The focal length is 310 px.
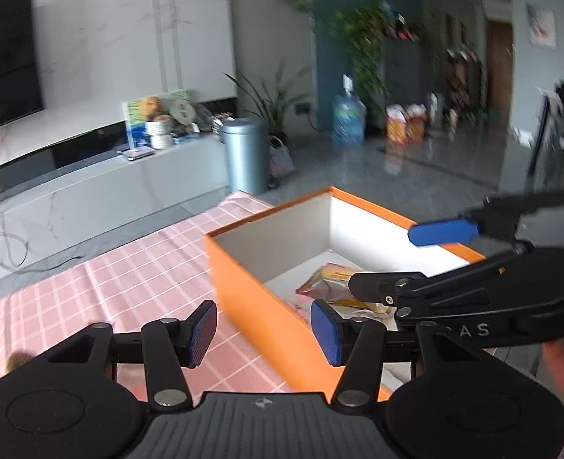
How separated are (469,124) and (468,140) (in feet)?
3.63

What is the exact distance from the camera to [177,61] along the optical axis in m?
1.53

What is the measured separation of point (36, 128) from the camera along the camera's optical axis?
1.15 m

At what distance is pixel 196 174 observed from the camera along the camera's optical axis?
163.8 cm

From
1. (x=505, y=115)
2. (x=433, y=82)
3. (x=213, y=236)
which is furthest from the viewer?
(x=505, y=115)

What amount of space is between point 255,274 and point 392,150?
228.3 centimetres

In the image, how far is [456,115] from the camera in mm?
3258

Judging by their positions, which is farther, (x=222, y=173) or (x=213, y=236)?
(x=222, y=173)

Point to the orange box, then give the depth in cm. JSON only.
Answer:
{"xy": [262, 309], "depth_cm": 28.1}

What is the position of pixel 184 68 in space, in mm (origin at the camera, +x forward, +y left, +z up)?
(1580, 555, 942)

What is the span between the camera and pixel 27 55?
903 millimetres

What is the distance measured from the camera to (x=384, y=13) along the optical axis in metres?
2.16

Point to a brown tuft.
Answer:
[17,361]

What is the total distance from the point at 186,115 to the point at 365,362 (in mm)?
1783

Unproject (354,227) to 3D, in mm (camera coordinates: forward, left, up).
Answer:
(448, -106, 3)

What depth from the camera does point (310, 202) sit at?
0.43 meters

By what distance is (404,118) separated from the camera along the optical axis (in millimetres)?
2395

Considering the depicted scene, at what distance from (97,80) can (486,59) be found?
6140mm

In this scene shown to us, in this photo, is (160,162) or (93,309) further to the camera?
(160,162)
